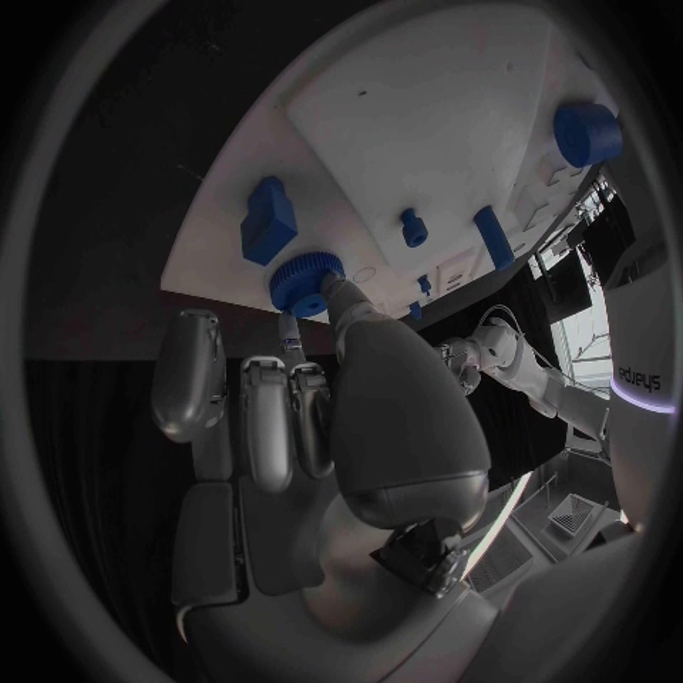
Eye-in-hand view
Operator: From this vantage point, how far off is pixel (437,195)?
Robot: 8.4 cm
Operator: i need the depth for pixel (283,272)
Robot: 12.3 cm
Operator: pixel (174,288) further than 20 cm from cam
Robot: No
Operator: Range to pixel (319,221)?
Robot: 10.1 cm
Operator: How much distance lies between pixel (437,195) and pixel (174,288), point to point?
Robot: 16.4 cm
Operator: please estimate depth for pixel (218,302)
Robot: 13.4 cm
